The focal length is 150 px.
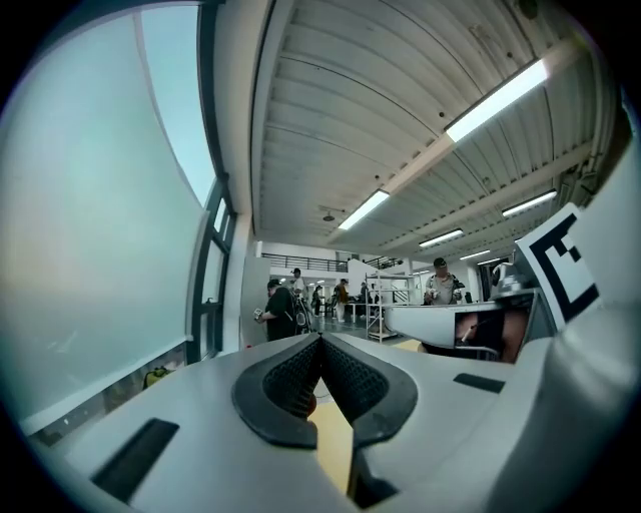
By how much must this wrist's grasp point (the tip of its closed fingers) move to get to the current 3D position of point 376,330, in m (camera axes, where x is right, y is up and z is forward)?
(1.602, -1.937, 3.836)

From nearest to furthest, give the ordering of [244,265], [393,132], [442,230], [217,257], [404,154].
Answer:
[393,132] → [404,154] → [217,257] → [244,265] → [442,230]

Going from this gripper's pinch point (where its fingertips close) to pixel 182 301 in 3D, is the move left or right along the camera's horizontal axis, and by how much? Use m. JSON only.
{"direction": "left", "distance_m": 1.140}

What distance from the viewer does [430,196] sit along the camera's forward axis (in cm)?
223.9

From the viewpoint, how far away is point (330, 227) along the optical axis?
3570 mm

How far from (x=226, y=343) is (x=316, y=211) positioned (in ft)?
8.865

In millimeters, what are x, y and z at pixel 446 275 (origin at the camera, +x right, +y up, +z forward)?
(1864, -217, 1847)

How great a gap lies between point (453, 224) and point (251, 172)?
433.0cm

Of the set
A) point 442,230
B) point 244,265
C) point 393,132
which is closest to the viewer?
point 393,132

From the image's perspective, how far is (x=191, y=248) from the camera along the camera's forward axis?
44.18 inches

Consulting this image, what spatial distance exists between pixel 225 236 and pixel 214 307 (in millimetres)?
1083

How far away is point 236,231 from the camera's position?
227.6 centimetres

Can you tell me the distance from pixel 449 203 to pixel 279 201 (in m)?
3.245

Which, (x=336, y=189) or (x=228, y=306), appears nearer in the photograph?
(x=228, y=306)

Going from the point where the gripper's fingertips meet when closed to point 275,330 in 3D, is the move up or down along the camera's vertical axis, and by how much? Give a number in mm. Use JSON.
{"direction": "down", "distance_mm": 739}

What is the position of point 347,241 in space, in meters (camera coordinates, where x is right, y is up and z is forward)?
(0.802, 0.532, 4.338)

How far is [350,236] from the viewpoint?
405.5 cm

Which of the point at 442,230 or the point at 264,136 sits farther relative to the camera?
the point at 442,230

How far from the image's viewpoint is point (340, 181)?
2.094 meters

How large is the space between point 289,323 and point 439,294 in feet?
6.838

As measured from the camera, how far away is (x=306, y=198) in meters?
2.505

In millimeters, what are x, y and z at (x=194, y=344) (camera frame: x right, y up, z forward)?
(-1098, -741, 1011)

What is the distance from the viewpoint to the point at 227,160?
4.370 ft

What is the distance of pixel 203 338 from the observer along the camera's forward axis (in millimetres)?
1486

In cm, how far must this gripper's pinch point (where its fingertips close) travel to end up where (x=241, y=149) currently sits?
179.8

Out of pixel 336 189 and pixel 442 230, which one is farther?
pixel 442 230

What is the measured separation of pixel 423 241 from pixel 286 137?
3812mm
